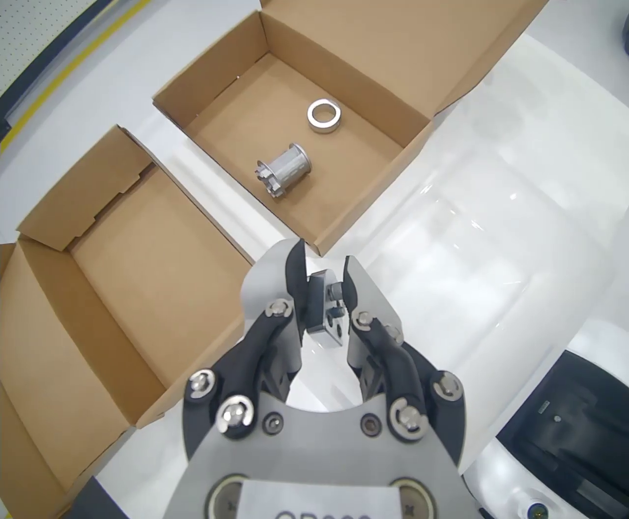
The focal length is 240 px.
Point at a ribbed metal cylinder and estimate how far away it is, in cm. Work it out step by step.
Position in the image: (284, 169)
Opposite edges: (263, 182), (308, 158)
Size in pixels = √((308 − 263)² + (182 − 158)²) = 51 px
Real size ≈ 6.5 cm
Depth = focal length × real size / size in pixels = 240 × 6.5 / 51 = 30.6 cm
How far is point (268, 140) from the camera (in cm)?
34.3
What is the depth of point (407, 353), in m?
0.078
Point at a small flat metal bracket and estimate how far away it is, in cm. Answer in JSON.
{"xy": [323, 315], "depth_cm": 11.9}
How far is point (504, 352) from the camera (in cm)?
28.6
